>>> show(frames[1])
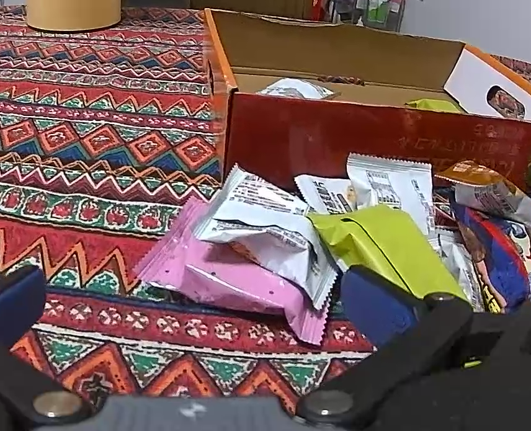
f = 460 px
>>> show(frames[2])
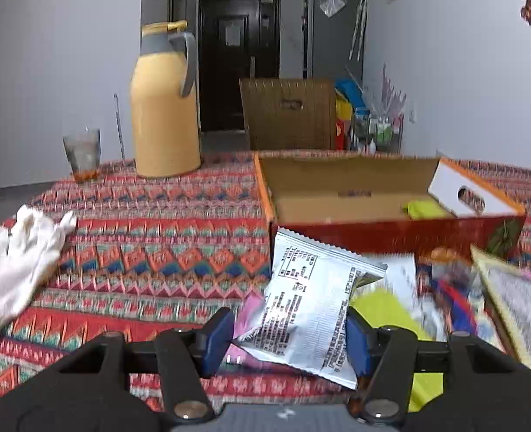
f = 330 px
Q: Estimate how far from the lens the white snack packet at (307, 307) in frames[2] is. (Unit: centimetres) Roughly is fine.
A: 14 cm
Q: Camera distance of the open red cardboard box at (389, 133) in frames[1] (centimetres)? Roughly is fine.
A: 30 cm
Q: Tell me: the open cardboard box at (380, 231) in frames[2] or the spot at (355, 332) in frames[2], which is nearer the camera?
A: the spot at (355, 332) in frames[2]
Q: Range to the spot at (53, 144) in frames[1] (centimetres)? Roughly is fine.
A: 32 cm
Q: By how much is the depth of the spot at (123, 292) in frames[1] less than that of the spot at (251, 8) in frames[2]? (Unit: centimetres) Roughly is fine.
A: 382 cm
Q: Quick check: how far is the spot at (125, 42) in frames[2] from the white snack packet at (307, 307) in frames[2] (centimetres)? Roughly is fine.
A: 290 cm
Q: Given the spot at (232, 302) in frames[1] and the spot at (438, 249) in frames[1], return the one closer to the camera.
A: the spot at (232, 302) in frames[1]
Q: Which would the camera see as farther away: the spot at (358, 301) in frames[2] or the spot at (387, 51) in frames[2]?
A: the spot at (387, 51) in frames[2]
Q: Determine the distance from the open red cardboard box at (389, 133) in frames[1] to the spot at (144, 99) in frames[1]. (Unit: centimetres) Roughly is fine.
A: 22 cm
